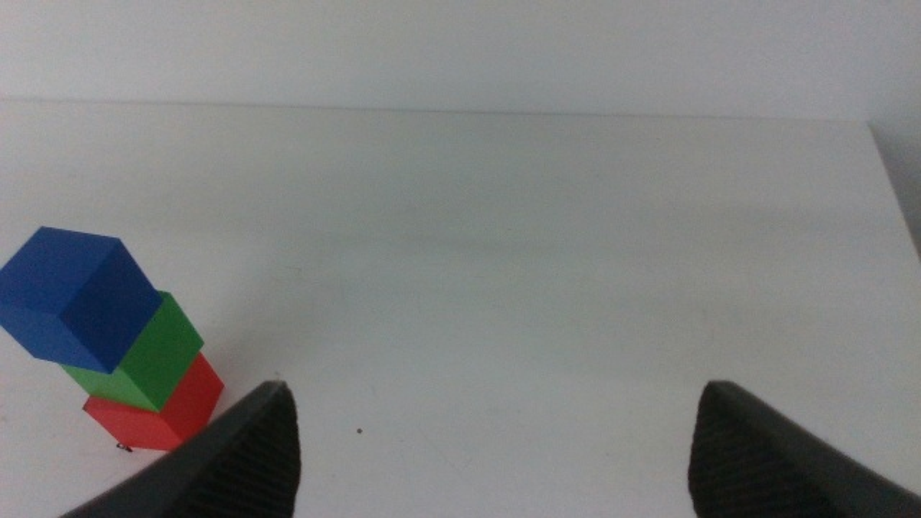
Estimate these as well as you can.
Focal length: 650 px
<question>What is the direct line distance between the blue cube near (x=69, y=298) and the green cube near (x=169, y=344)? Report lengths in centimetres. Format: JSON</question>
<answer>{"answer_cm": 7.1}</answer>
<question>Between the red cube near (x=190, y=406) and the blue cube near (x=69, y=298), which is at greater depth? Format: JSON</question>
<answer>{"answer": "red cube"}</answer>
